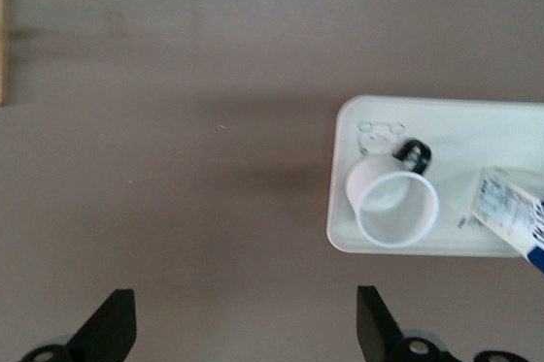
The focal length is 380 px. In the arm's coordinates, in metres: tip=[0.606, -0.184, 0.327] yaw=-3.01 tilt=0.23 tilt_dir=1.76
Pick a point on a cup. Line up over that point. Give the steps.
Cup: pixel (395, 202)
Going straight down, the gripper lands at: (260, 121)
Offset right in the picture ≈ 0.184 m
Offset up in the picture ≈ -0.118 m
Picture right, in the arm's axes = (cos(yaw), sin(yaw)) = (cos(-3.01), sin(-3.01)) = (-0.991, -0.131)
Picture up, in the arm's axes = (-sin(yaw), cos(yaw)) = (0.131, -0.991)
Move = offset right × picture right + offset up × picture up = 0.184 × (-0.991, -0.131) + (-0.118) × (0.131, -0.991) = (-0.198, 0.093) m
Target = tip + move = (0.606, -0.184) + (-0.198, 0.093) = (0.408, -0.091) m
Distance to move = √((-0.198)² + 0.093²) = 0.219 m
Lined up before the move (within 0.02 m)? 0.219 ≥ 0.02, so no
